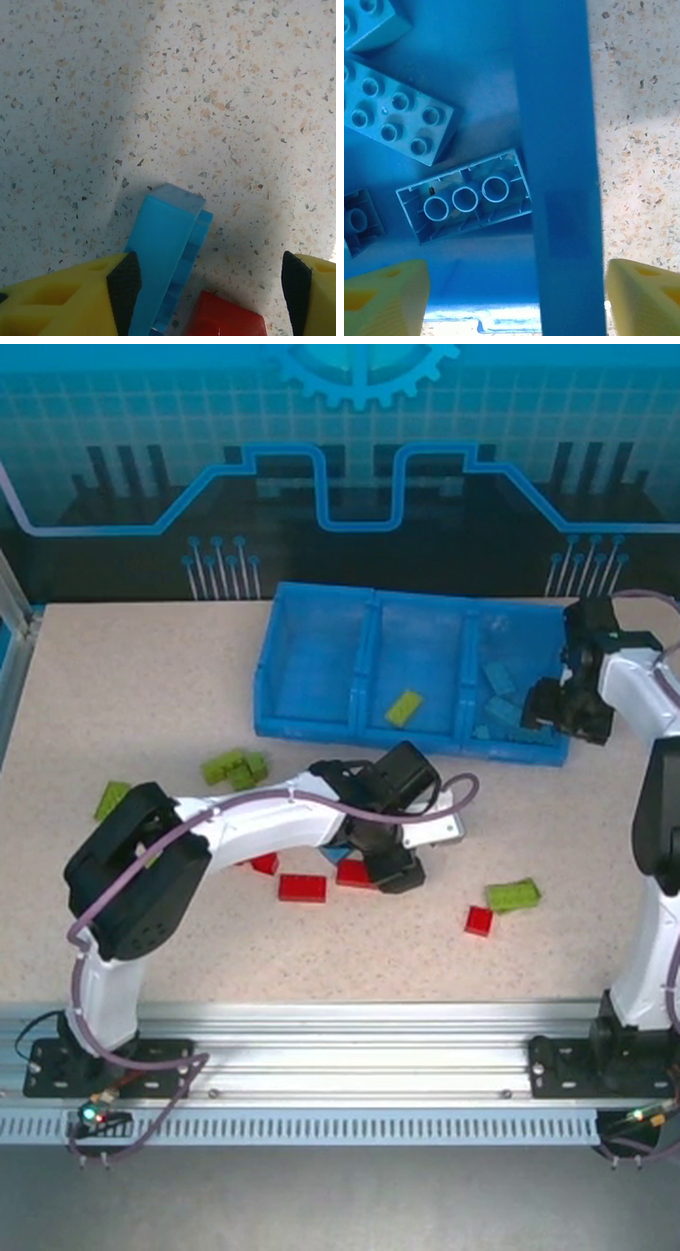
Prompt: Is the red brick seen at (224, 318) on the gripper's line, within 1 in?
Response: no

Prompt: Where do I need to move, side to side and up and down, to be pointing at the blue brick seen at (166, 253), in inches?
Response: left: 0.6 in, up: 0.2 in

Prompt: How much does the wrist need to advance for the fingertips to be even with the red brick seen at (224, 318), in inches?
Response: 0.2 in

